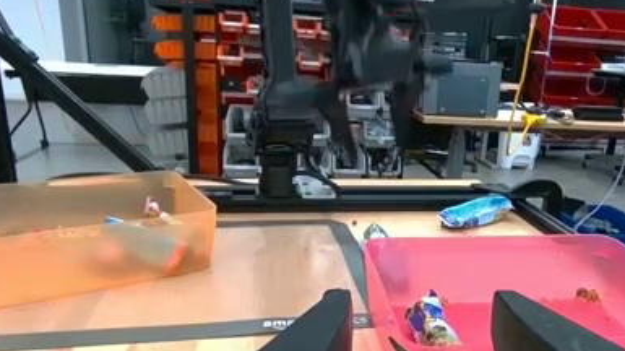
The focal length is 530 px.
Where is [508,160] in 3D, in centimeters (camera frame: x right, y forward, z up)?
(142.4, 368.8, 11.2)

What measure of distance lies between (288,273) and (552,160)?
457.6cm

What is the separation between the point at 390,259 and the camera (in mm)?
484

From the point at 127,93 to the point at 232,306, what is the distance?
3.986m

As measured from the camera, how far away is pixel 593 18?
4425 millimetres

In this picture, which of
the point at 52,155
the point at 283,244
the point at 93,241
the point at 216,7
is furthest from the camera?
the point at 52,155

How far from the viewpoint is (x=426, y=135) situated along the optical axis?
2.609 m

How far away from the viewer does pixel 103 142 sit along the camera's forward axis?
2.370ft

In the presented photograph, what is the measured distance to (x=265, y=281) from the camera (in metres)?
0.545

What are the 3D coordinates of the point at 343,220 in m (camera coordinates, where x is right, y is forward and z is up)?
(0.045, 0.737, -0.064)

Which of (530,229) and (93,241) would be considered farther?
(530,229)

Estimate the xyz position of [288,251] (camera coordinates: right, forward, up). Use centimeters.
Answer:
(-2.7, 62.4, -9.0)

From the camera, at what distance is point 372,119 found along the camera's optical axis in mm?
2398

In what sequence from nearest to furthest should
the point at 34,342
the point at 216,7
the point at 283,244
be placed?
1. the point at 34,342
2. the point at 283,244
3. the point at 216,7

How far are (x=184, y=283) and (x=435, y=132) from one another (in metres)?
2.276

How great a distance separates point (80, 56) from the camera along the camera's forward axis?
4.770 m

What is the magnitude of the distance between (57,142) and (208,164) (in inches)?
92.30

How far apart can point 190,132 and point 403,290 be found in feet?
7.693

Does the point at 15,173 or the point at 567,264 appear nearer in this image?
the point at 567,264

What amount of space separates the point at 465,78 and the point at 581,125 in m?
0.644

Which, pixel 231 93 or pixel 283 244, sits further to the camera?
pixel 231 93

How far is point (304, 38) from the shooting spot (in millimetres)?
2335

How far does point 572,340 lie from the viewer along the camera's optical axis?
0.242 ft
